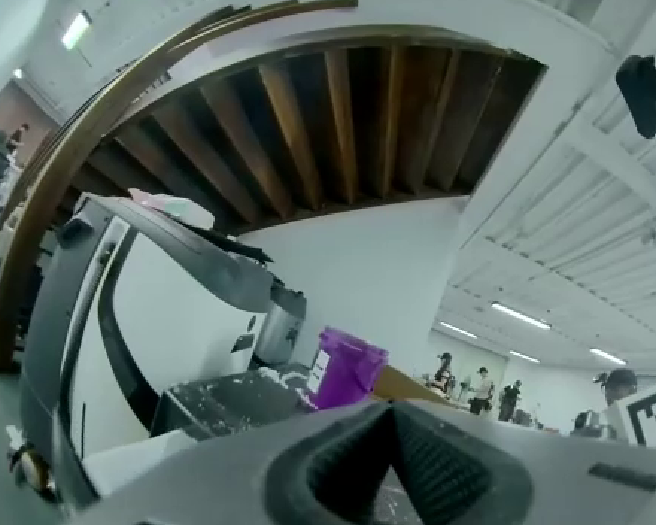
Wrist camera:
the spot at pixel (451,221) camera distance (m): 1.72
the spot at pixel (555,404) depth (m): 2.54
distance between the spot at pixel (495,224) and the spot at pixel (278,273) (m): 2.20
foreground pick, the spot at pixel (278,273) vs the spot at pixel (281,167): spot at pixel (281,167)
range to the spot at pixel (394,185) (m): 1.84
